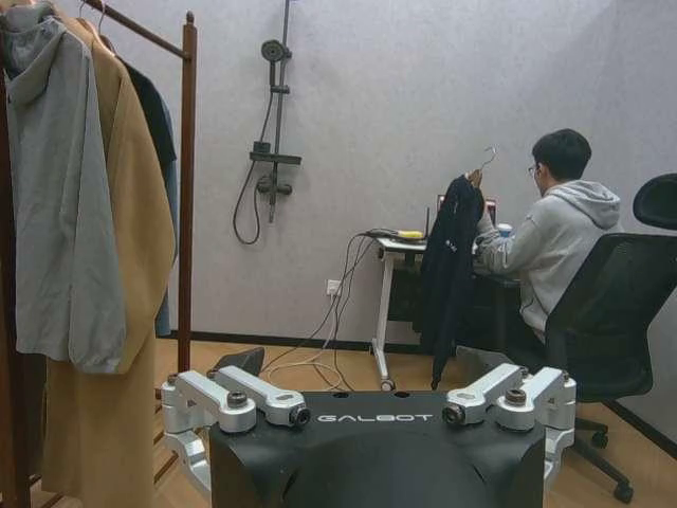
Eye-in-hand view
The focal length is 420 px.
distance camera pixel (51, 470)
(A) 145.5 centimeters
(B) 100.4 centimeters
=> B
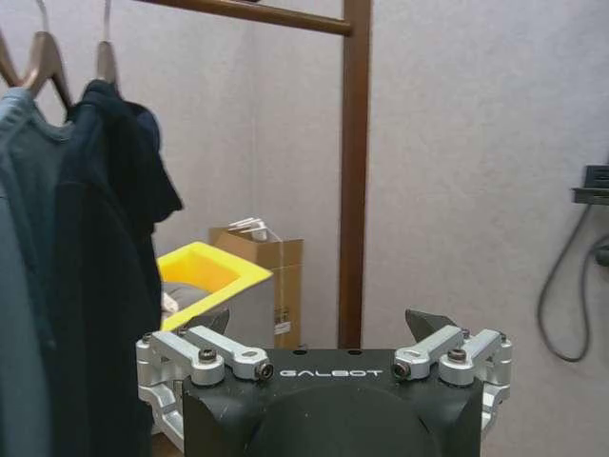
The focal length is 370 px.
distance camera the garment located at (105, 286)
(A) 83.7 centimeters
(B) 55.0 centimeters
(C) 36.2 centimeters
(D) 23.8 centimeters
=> C
